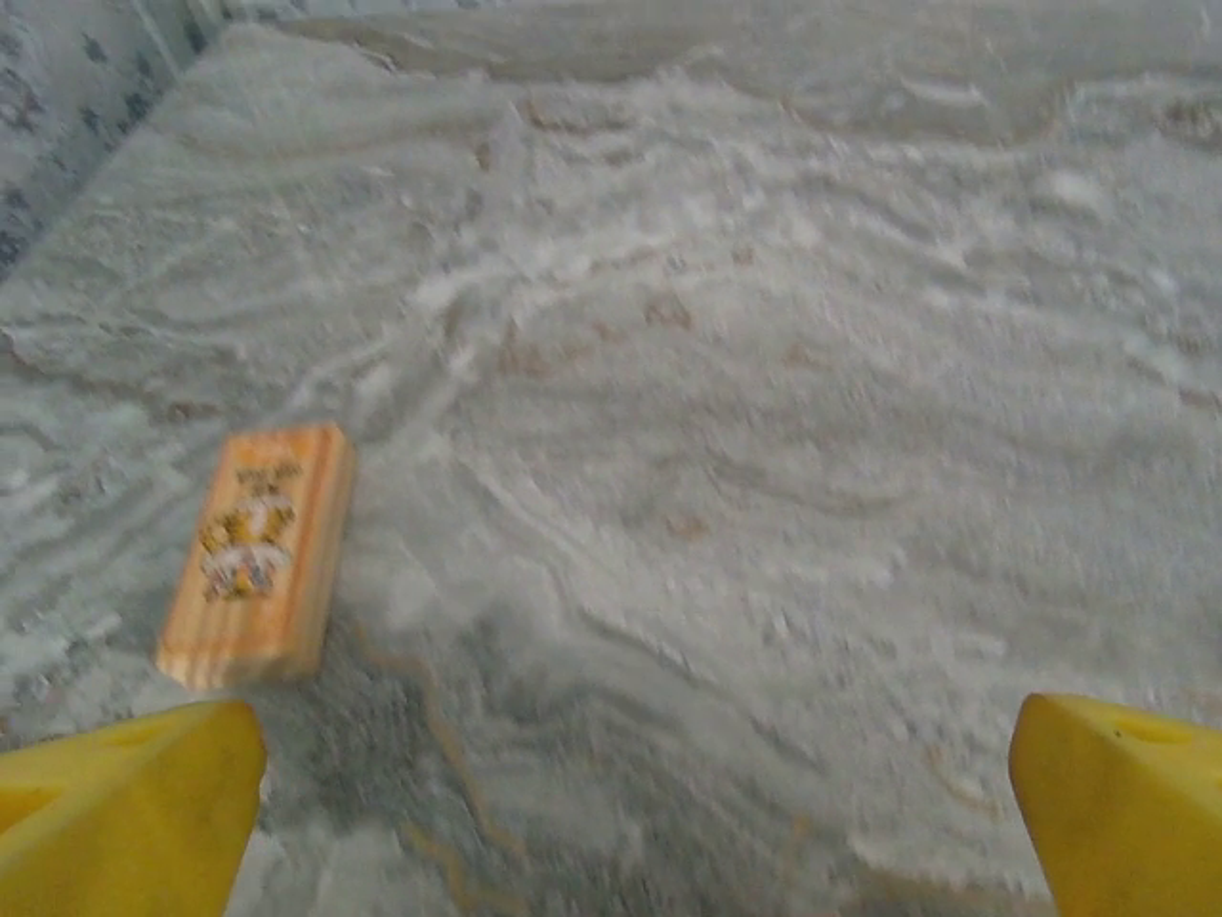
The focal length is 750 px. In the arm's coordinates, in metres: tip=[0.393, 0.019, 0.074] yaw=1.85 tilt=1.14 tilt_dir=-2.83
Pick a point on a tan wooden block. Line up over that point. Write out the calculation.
Tan wooden block: at (252, 602)
Going straight down, the gripper lands at: (651, 848)
Gap right in the image ≈ -0.083 m
Gap up in the image ≈ 0.045 m
Image right, in the arm's axes = (cos(yaw), sin(yaw)) = (cos(1.85), sin(1.85)) = (-0.276, 0.961)
Image up, in the arm's axes = (-sin(yaw), cos(yaw)) = (-0.961, -0.276)
Move = gap right × image right + gap up × image up = -0.083 × (-0.276, 0.961) + 0.045 × (-0.961, -0.276) = (-0.020, -0.092) m
New position = tip + move = (0.393, 0.019) + (-0.020, -0.092) = (0.373, -0.073) m
Length of the move = √((-0.020)² + (-0.092)²) = 0.094 m
Already lined up (within 0.02 m)? 0.094 ≥ 0.02, so no
